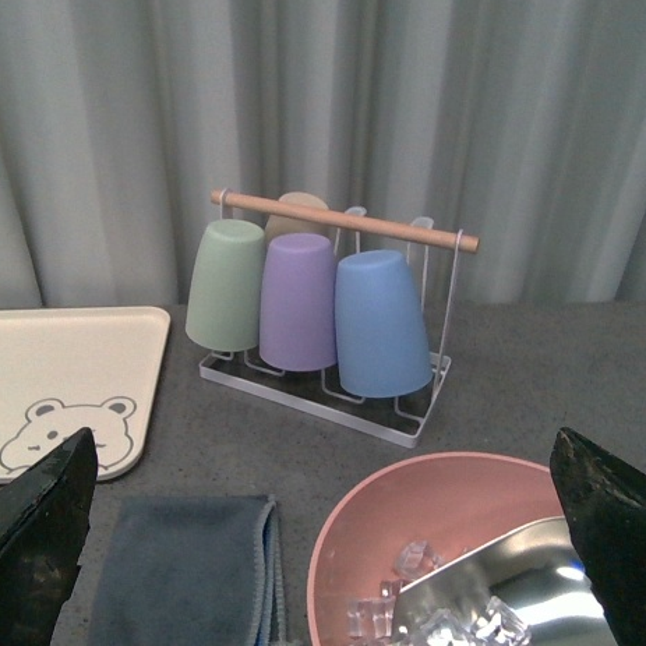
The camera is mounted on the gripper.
**Question:** In the image, does the gripper appear to the left of the rack seen at (343, 221)?
**Answer:** yes

**Question:** Measured from the camera's view, what's the offset of the pink bowl seen at (378, 522) from the rack seen at (343, 221) in left/right, up/down and forward/back?
**Answer:** right 0.1 cm, down 20.6 cm and back 14.9 cm

**Question:** From the gripper, is the grey cloth seen at (190, 569) toward the left or right edge of the image?
**Answer:** left

**Question:** In image coordinates, must the grey cloth seen at (190, 569) move up or down to reach the rack seen at (343, 221)?
**Answer:** up

